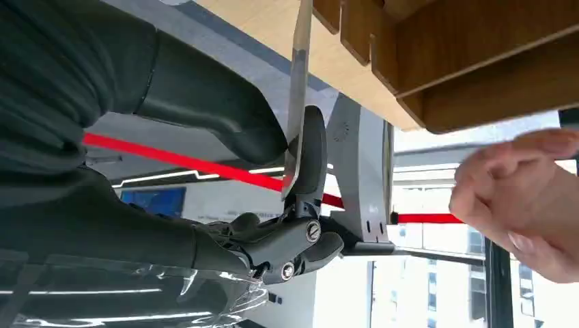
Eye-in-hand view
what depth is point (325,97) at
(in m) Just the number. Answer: 2.202
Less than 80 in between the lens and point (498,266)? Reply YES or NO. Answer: NO.
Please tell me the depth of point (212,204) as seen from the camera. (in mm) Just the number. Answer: 4677
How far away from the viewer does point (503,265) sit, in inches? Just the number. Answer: 109.6
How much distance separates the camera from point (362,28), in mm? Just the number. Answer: 169
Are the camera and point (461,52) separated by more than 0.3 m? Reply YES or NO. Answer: NO.
